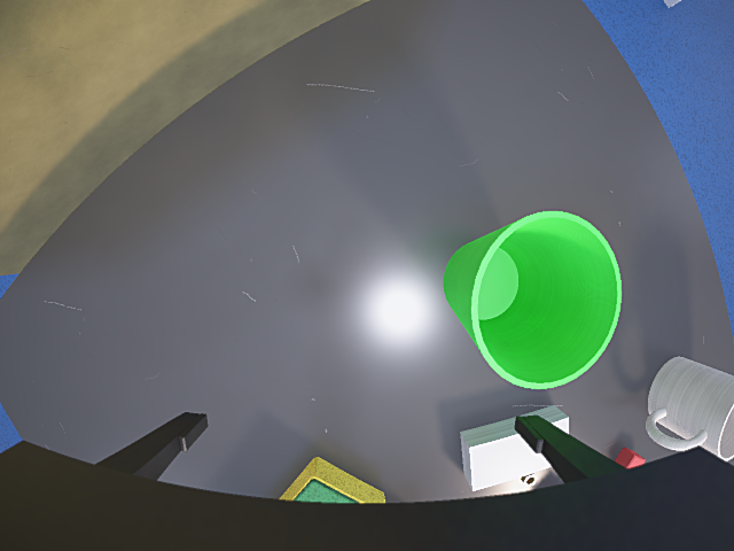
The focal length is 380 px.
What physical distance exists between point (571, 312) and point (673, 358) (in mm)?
213

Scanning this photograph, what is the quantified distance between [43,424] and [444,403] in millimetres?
397

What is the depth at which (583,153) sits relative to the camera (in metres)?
0.268

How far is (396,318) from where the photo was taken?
271 millimetres

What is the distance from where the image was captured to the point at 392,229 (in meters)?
0.266

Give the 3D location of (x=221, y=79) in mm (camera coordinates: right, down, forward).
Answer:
(-171, -230, 381)

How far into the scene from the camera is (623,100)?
26.6 cm

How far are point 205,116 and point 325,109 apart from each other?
0.092 metres

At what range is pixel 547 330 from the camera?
8.55 inches

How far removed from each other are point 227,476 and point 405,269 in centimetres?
23.0

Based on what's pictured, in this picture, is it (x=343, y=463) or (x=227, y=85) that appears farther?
(x=343, y=463)

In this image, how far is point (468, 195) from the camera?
267mm

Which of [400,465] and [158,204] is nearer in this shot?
[158,204]

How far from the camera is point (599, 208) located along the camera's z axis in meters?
0.272

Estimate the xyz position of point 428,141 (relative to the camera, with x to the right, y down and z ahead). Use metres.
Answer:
(0.045, -0.098, 0.262)

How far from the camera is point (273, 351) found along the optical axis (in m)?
0.269

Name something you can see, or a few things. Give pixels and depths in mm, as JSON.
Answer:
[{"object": "block", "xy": [504, 450], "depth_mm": 257}, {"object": "mug", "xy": [693, 408], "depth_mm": 228}, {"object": "nut", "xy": [529, 481], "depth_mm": 287}, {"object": "cube", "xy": [629, 458], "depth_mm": 278}, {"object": "cup", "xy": [537, 297], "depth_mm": 243}]
